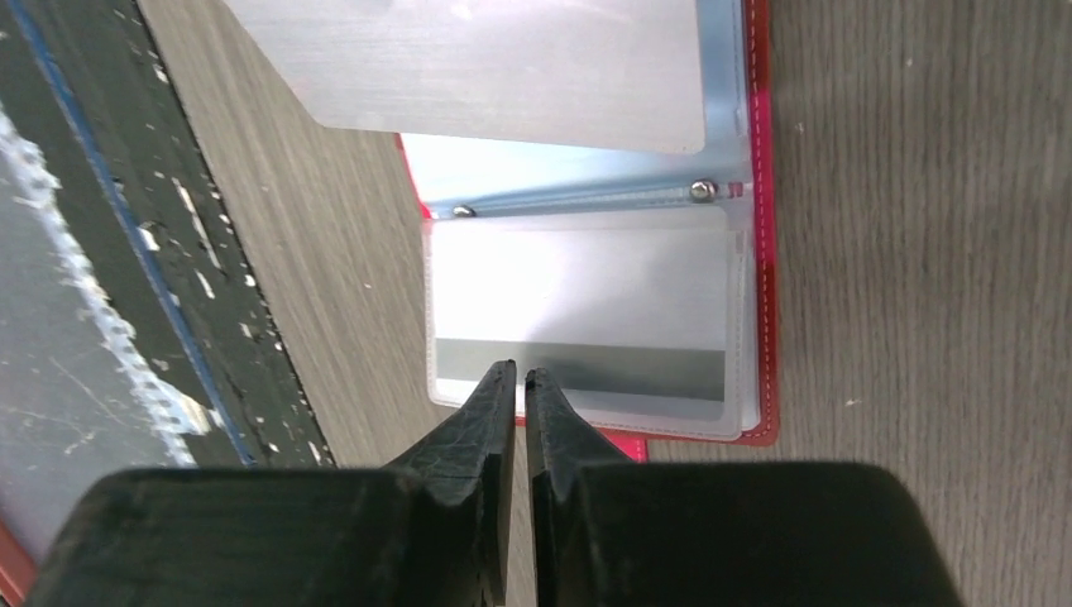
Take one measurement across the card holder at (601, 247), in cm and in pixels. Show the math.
Physical span ≈ 9.8 cm
Edge pixels: (423, 235), (772, 220)
Span in the image = √((772 − 423)² + (235 − 220)²) = 349 px
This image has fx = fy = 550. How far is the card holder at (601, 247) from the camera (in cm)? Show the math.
Depth = focal length × physical span / span in the image = 550 × 9.8 / 349 = 15.4 cm
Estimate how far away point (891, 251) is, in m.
0.13
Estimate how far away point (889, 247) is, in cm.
13.2
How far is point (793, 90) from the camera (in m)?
0.13
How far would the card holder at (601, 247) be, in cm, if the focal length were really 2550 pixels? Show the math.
Depth = focal length × physical span / span in the image = 2550 × 9.8 / 349 = 71.6 cm
